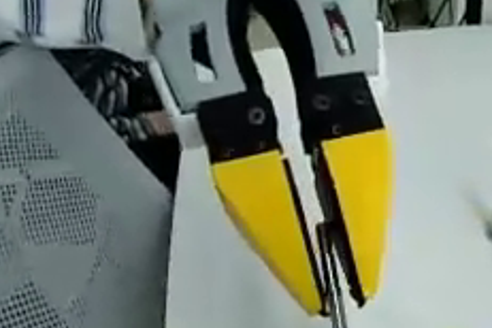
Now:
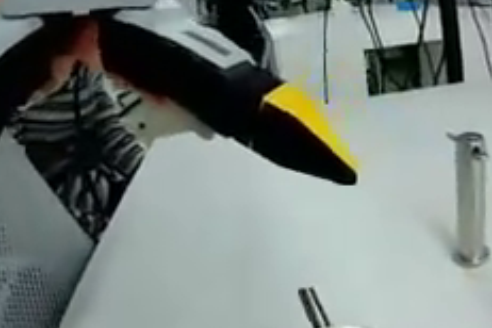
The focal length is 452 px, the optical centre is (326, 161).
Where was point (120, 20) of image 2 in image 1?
moved
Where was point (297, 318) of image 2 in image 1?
hidden
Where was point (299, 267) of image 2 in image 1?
hidden
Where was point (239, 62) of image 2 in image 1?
moved
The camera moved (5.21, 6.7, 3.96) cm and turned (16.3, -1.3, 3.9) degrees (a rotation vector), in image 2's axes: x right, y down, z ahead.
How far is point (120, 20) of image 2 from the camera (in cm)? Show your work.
Match in image 1: it moved, so can't triangulate
Depth ≈ 18.4 cm
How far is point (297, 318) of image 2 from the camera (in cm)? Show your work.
Match in image 1: hidden, so can't triangulate
Depth ≈ 19.1 cm
